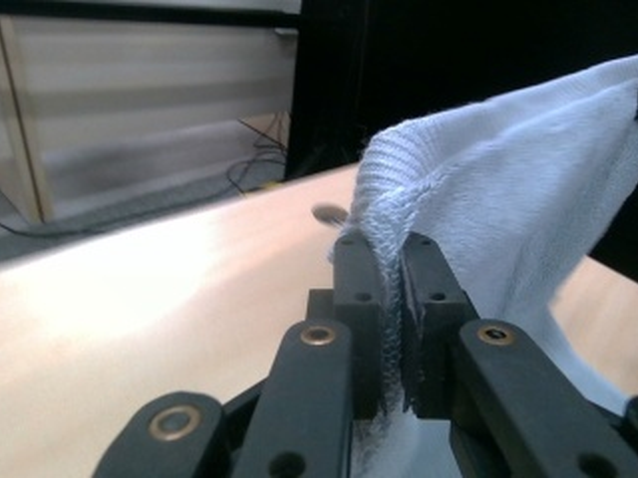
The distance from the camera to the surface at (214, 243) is 462 mm.
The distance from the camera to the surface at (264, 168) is 2058 mm.
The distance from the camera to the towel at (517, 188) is 175 mm.
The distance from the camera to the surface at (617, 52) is 928 mm.
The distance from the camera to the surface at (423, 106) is 1358 mm.
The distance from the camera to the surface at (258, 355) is 353 mm.
